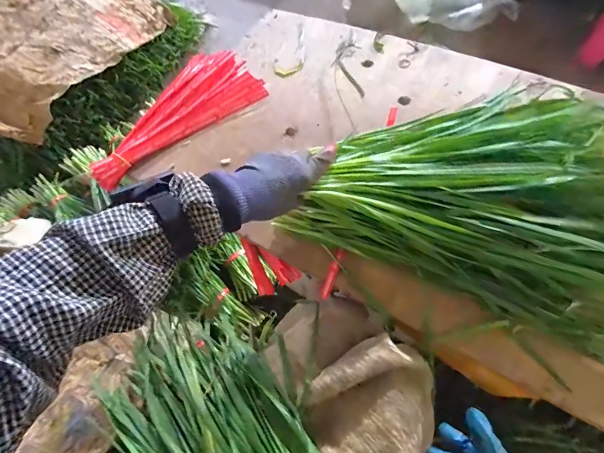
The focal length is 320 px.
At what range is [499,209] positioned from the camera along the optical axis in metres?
0.410

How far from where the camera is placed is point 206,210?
30.6 cm

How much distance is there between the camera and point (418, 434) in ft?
1.218

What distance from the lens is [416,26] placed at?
4.155 ft

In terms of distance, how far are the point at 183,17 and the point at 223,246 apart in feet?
3.241

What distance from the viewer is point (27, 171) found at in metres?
0.912

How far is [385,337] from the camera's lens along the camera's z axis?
1.266ft

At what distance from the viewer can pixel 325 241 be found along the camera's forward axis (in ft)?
1.471

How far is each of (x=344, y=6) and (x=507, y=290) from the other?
1363 mm

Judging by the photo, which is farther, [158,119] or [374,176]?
[158,119]

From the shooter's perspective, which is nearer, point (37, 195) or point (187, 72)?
point (187, 72)

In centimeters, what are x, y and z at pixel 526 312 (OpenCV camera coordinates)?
(26.6, 10.3, 39.5)

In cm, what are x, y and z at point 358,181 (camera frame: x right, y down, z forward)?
(6.9, -5.6, 40.7)

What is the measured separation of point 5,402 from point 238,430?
0.236 meters

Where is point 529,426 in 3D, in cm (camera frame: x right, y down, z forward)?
(36.9, 32.6, 53.8)

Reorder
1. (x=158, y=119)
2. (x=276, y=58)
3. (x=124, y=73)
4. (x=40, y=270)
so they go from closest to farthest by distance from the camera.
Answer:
(x=40, y=270), (x=158, y=119), (x=276, y=58), (x=124, y=73)

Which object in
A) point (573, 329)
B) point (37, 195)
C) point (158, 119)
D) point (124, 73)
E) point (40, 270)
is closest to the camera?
point (40, 270)

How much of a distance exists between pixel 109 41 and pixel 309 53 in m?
0.680

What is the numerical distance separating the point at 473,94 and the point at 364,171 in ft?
1.023

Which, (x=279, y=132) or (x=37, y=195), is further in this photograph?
(x=37, y=195)

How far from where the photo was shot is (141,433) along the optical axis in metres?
0.404

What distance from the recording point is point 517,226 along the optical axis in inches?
15.90

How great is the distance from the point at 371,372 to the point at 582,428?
42.7 cm
